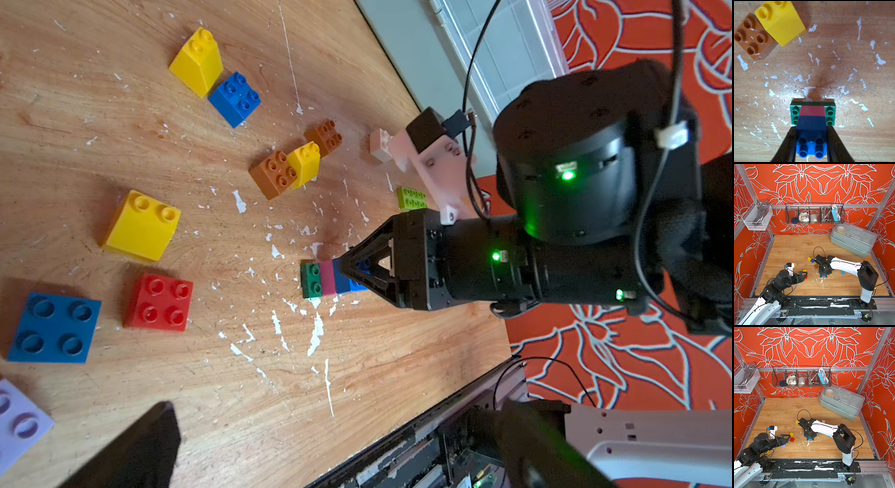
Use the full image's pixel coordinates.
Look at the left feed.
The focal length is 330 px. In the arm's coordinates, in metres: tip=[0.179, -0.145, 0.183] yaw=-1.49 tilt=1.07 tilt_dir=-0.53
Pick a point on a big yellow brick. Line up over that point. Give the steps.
Big yellow brick: at (142, 227)
Where the gripper would land: (141, 383)
Error right in the image ≈ -0.022 m
Error up in the image ≈ 0.086 m
Image right, in the arm's axes = (cos(yaw), sin(yaw)) = (cos(-1.49), sin(-1.49)) = (0.081, -0.997)
Image up, in the arm's axes = (-sin(yaw), cos(yaw)) = (0.997, 0.081)
Move = error right × image right + error up × image up = -0.022 × (0.081, -0.997) + 0.086 × (0.997, 0.081) = (0.084, 0.029) m
Target = tip + move = (0.179, -0.145) + (0.084, 0.029) = (0.263, -0.116) m
Distance to move = √(0.084² + 0.029²) = 0.089 m
Lined up already (within 0.02 m)? 0.089 ≥ 0.02, so no
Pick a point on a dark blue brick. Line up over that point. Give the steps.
Dark blue brick: at (53, 328)
Where the gripper would land: (141, 383)
Error right in the image ≈ -0.052 m
Error up in the image ≈ 0.027 m
Image right, in the arm's axes = (cos(yaw), sin(yaw)) = (cos(-1.49), sin(-1.49)) = (0.081, -0.997)
Image up, in the arm's axes = (-sin(yaw), cos(yaw)) = (0.997, 0.081)
Move = error right × image right + error up × image up = -0.052 × (0.081, -0.997) + 0.027 × (0.997, 0.081) = (0.023, 0.054) m
Target = tip + move = (0.179, -0.145) + (0.023, 0.054) = (0.202, -0.091) m
Distance to move = √(0.023² + 0.054²) = 0.059 m
Lined up already (within 0.02 m)? 0.059 ≥ 0.02, so no
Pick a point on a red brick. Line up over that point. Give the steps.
Red brick: at (159, 301)
Where the gripper would land: (141, 383)
Error right in the image ≈ -0.003 m
Error up in the image ≈ 0.045 m
Image right, in the arm's axes = (cos(yaw), sin(yaw)) = (cos(-1.49), sin(-1.49)) = (0.081, -0.997)
Image up, in the arm's axes = (-sin(yaw), cos(yaw)) = (0.997, 0.081)
Move = error right × image right + error up × image up = -0.003 × (0.081, -0.997) + 0.045 × (0.997, 0.081) = (0.045, 0.007) m
Target = tip + move = (0.179, -0.145) + (0.045, 0.007) = (0.224, -0.138) m
Distance to move = √(0.045² + 0.007²) = 0.046 m
Lined up already (within 0.02 m)? 0.046 ≥ 0.02, so no
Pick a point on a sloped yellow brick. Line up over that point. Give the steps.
Sloped yellow brick: at (197, 61)
Where the gripper would land: (141, 383)
Error right in the image ≈ -0.008 m (measured in the arm's xy plane; from this camera angle, the point appears right of the landing spot)
Error up in the image ≈ 0.216 m
Image right, in the arm's axes = (cos(yaw), sin(yaw)) = (cos(-1.49), sin(-1.49)) = (0.081, -0.997)
Image up, in the arm's axes = (-sin(yaw), cos(yaw)) = (0.997, 0.081)
Move = error right × image right + error up × image up = -0.008 × (0.081, -0.997) + 0.216 × (0.997, 0.081) = (0.215, 0.025) m
Target = tip + move = (0.179, -0.145) + (0.215, 0.025) = (0.394, -0.120) m
Distance to move = √(0.215² + 0.025²) = 0.216 m
Lined up already (within 0.02 m)? 0.216 ≥ 0.02, so no
